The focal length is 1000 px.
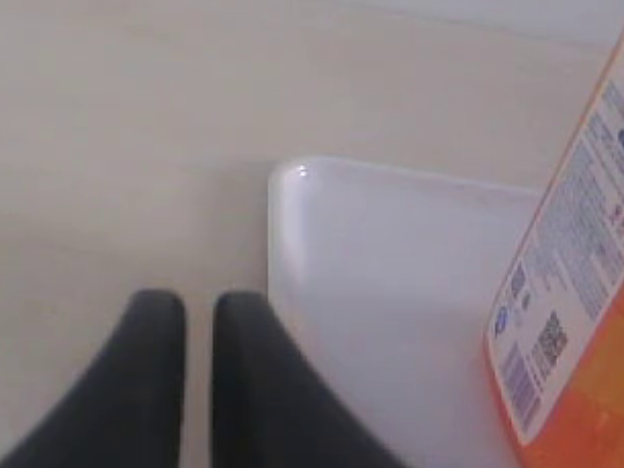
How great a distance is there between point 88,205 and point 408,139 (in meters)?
0.190

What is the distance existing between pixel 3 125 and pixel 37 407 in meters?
0.179

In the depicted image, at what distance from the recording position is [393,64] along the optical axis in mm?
621

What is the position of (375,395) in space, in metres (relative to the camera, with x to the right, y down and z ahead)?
(0.023, 0.060, 0.388)

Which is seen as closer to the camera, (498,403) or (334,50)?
(498,403)

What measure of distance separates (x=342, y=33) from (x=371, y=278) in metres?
0.246

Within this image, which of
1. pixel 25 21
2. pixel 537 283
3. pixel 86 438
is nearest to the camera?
pixel 86 438

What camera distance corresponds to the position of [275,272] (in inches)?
16.77

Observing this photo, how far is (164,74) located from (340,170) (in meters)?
0.122

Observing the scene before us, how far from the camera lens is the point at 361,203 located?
485 millimetres

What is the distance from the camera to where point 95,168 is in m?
0.461

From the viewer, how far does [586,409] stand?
34.8cm

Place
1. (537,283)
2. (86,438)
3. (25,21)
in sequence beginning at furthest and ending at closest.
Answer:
(25,21), (537,283), (86,438)

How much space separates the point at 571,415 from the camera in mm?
351

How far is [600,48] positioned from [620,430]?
0.416m

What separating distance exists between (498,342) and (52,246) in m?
0.181

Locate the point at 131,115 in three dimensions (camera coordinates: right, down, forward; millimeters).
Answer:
(-92, -60, 506)

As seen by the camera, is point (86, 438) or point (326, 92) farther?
point (326, 92)

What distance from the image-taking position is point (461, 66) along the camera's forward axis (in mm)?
638

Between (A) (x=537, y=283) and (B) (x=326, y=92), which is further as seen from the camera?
(B) (x=326, y=92)

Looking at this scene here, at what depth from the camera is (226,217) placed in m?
0.455

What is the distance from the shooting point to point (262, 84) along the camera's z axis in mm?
563

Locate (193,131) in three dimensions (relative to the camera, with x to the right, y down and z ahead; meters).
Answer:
(-0.060, -0.052, 0.507)
